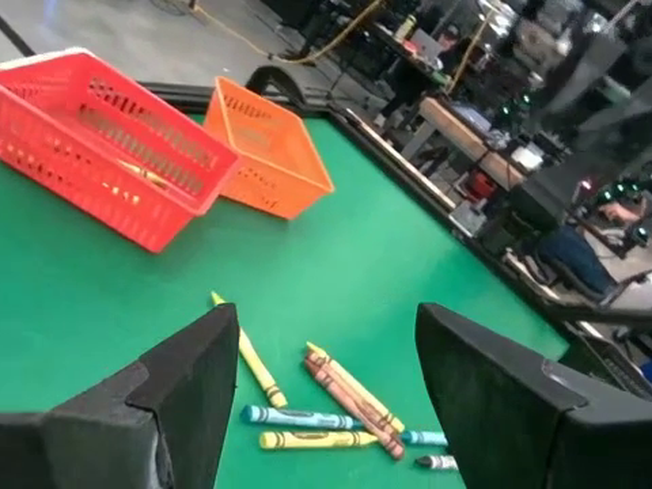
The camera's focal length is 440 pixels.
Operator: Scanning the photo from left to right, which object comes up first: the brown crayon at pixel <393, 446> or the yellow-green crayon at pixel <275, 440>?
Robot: the yellow-green crayon
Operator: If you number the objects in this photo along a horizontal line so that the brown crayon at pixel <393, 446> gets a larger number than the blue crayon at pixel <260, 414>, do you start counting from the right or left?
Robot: left
